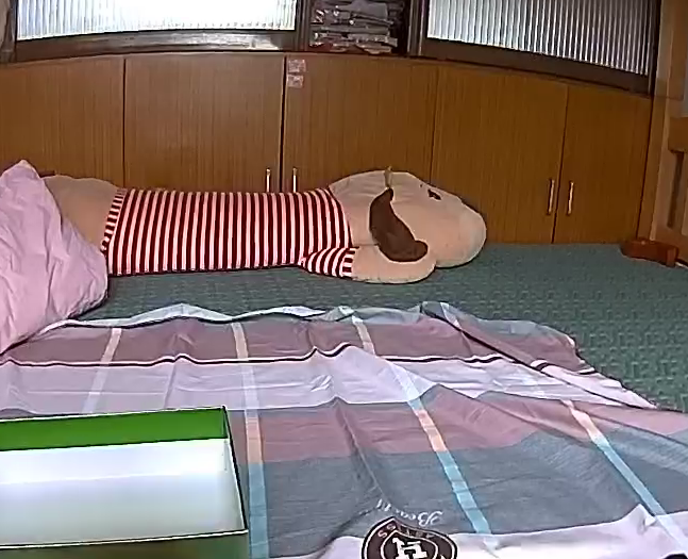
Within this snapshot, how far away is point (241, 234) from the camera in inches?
52.99

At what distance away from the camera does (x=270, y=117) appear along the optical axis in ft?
5.046

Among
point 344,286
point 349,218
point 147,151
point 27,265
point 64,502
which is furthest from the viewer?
point 147,151

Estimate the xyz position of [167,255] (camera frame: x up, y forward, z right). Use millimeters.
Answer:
(56, 1307, -359)

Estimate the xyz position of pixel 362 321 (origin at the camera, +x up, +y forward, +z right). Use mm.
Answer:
(-66, 1056, 29)

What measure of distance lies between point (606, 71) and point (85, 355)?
1567mm

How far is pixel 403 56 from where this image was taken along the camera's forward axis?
64.52 inches

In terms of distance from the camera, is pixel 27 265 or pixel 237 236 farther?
pixel 237 236

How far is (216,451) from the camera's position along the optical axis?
2.052 feet

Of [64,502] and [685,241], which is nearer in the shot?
[64,502]

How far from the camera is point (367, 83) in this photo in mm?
1563

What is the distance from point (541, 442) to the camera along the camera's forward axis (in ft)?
2.260

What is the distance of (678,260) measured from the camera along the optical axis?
168.3 cm

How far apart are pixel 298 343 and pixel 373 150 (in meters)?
0.776

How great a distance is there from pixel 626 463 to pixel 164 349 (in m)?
0.645

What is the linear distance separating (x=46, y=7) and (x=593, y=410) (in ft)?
4.924

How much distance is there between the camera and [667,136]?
170.8cm

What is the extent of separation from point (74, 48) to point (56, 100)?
6.00 inches

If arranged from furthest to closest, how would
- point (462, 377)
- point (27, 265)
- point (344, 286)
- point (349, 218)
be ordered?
point (349, 218), point (344, 286), point (27, 265), point (462, 377)

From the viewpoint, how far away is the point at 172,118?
4.892ft

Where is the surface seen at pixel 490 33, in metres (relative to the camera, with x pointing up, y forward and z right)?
(0.665, 1.637, 0.379)

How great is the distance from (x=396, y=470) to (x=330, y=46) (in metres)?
1.325

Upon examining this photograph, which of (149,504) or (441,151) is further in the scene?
(441,151)
